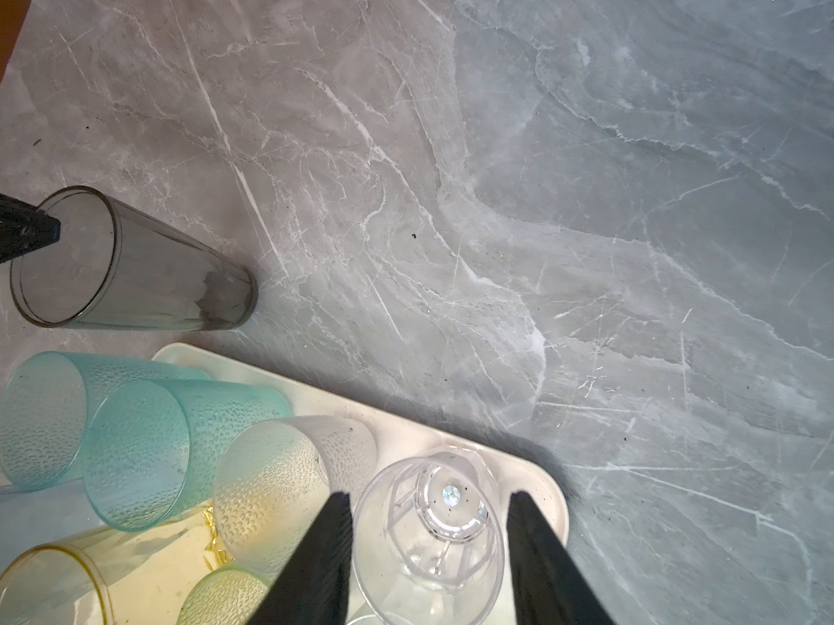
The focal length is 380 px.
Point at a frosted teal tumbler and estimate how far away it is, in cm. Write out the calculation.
Pixel: (163, 429)
Edge pixels: (121, 385), (213, 477)
Span in pixels = √((213 − 121)² + (477 − 385)²) = 130 px
Physical span ≈ 7.7 cm
Depth = focal length × physical span ÷ span in pixels = 380 × 7.7 ÷ 130 = 22.5 cm
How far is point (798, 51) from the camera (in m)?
0.288
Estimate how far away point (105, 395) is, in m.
0.238
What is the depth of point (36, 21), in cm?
51.0
